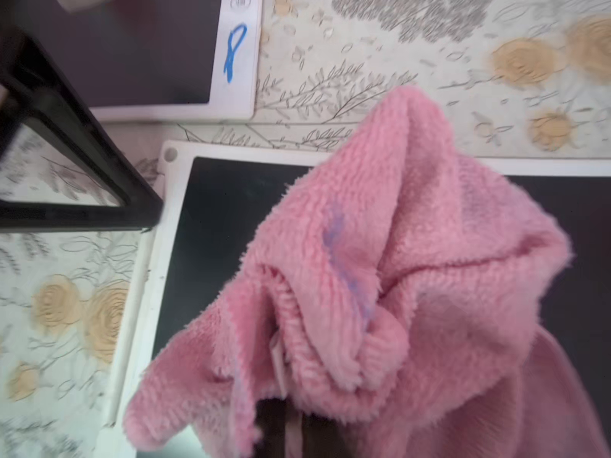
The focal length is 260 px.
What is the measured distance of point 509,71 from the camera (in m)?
0.16

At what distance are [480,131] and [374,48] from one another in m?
0.08

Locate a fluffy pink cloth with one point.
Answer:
(398, 246)

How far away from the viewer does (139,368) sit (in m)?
0.13

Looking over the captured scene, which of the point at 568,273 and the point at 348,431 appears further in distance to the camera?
the point at 568,273

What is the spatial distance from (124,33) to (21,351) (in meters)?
0.21

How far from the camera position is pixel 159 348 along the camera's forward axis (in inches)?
5.20

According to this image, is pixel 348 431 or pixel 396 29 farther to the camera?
pixel 396 29

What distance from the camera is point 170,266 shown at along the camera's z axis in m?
0.14

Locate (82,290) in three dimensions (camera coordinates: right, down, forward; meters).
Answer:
(-0.129, 0.033, 0.142)

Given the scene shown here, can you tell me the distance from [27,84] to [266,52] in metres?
0.13

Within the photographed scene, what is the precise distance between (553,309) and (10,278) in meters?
0.30

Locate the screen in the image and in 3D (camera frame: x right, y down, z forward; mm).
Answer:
[215, 222], at (-52, -4, 147)

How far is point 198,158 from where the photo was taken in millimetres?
158

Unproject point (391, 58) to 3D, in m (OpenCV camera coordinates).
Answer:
(0.056, -0.103, 0.168)

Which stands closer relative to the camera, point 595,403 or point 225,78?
point 595,403

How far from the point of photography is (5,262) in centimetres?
14.9

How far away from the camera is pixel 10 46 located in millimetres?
76

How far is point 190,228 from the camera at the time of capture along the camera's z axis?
147 mm
